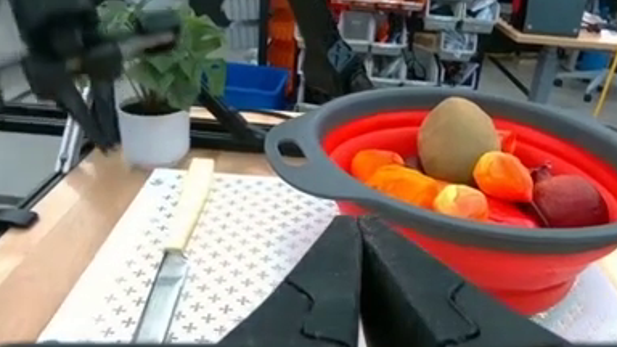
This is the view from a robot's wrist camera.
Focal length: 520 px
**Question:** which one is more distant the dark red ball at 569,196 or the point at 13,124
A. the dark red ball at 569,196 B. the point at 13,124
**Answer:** B. the point at 13,124

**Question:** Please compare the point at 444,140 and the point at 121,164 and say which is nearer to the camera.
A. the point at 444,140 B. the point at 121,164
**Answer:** A. the point at 444,140

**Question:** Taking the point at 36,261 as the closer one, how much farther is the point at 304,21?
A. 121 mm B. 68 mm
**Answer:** A. 121 mm

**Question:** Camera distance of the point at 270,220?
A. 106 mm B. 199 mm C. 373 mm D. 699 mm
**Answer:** C. 373 mm

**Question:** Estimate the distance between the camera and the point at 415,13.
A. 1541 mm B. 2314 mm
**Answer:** B. 2314 mm

